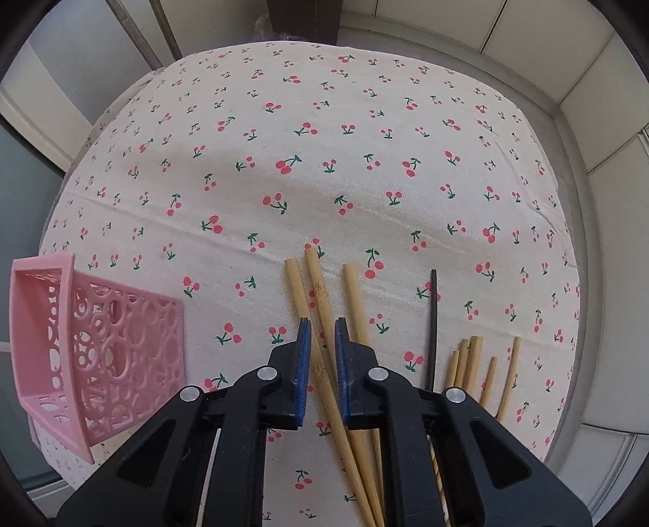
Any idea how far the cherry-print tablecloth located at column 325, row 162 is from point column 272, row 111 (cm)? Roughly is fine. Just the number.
7

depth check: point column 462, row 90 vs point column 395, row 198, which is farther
point column 462, row 90

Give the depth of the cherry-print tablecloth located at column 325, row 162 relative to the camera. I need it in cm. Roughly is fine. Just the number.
16

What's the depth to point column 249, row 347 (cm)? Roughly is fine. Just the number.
14

